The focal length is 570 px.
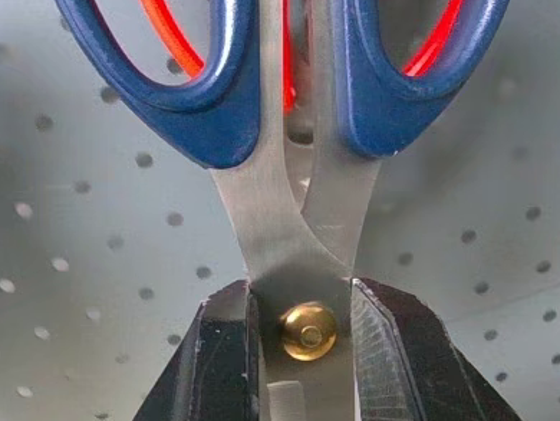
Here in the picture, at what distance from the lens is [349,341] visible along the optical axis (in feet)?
0.342

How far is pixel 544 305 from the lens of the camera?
22.8cm

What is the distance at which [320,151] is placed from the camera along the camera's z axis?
91mm

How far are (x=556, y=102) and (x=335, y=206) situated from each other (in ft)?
0.426

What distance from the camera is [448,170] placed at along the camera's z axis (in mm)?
199

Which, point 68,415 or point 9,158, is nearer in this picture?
point 9,158

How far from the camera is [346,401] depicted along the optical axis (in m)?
0.108

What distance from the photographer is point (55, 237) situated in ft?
0.655

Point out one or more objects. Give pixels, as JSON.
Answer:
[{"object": "dark-blue-handled scissors", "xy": [290, 78]}]

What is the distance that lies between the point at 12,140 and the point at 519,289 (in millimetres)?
193

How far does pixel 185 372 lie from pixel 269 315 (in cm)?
3.1

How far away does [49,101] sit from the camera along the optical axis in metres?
0.177

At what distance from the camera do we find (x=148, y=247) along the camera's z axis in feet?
0.669

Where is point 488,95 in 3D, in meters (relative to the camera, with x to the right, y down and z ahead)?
(0.067, -0.037, 0.189)

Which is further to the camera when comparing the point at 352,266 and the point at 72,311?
the point at 72,311

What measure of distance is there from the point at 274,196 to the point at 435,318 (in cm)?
3.1

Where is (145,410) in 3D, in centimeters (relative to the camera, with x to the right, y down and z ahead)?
(-1.7, 2.5, 6.7)
